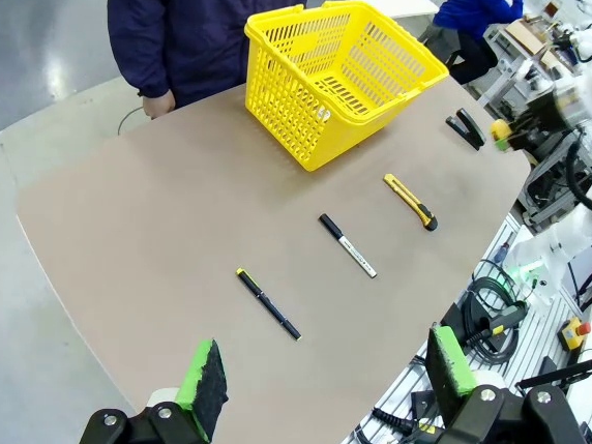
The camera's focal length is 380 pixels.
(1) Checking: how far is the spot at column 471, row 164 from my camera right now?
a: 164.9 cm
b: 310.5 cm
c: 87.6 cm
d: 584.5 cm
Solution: c
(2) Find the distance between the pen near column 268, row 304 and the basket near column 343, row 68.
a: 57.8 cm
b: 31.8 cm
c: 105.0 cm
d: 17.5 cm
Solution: a
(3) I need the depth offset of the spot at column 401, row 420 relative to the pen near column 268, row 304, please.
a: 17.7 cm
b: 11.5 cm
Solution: b
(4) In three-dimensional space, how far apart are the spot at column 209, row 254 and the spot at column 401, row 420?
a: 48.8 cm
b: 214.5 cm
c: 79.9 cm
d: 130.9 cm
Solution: a
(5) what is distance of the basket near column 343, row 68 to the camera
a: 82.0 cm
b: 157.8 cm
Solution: a
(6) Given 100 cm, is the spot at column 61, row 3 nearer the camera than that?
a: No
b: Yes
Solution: a
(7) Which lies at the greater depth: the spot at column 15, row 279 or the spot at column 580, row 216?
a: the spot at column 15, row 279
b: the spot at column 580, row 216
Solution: a
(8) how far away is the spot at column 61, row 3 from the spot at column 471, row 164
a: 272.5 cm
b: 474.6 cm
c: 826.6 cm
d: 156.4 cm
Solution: a
